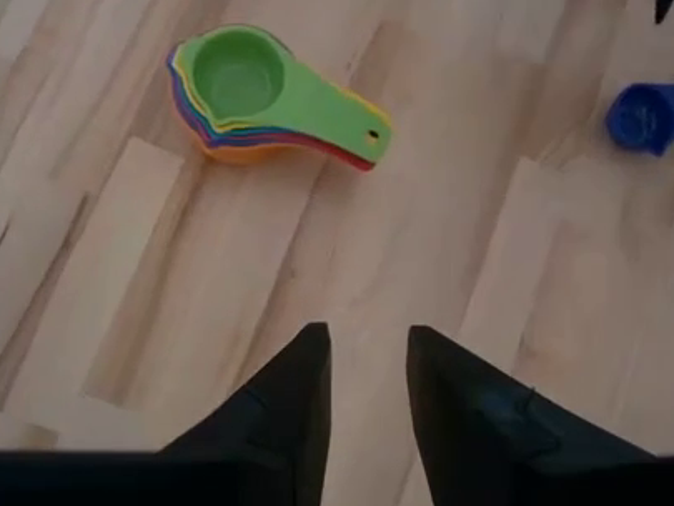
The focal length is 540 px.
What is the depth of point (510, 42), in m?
0.430
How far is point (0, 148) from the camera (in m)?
0.371
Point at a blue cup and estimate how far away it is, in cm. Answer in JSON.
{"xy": [659, 112], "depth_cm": 42.1}
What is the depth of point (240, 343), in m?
0.375
